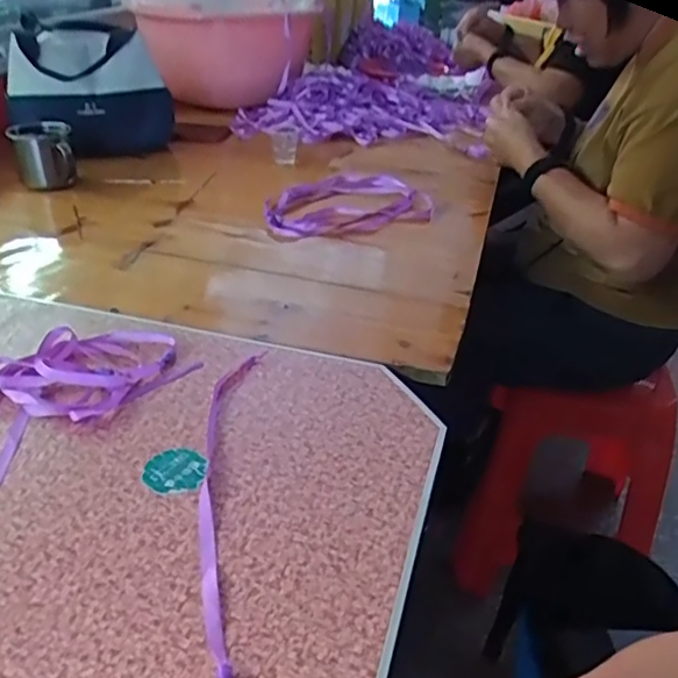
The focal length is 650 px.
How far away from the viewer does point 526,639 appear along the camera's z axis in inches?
28.28

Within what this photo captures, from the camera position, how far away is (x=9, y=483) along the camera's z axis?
1.502 ft

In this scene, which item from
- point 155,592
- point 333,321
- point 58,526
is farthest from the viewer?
point 333,321

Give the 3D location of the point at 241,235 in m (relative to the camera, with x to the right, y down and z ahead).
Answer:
(-0.123, -0.130, 0.818)

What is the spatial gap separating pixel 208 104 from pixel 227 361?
0.97 metres

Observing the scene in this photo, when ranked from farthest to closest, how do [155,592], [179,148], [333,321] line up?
[179,148]
[333,321]
[155,592]

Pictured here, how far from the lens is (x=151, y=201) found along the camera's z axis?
3.017ft

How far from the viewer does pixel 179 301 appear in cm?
67.7

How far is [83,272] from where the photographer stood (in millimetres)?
735

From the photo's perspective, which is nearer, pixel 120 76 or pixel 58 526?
pixel 58 526

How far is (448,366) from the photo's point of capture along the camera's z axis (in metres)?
0.58

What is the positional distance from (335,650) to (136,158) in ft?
3.13

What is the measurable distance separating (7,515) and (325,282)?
0.39 meters

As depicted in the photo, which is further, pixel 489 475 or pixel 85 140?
pixel 489 475

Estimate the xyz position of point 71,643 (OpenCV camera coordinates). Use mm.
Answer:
(-148, 168, 361)

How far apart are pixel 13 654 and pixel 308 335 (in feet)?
1.18

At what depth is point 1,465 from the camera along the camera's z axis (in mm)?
471

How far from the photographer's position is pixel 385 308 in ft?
2.19

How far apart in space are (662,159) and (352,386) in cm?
47.4

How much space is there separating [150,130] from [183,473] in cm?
80.7

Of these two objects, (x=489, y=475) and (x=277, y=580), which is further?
(x=489, y=475)

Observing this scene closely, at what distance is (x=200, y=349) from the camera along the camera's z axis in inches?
23.81

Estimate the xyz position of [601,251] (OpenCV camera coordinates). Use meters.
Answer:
(0.321, -0.107, 0.790)
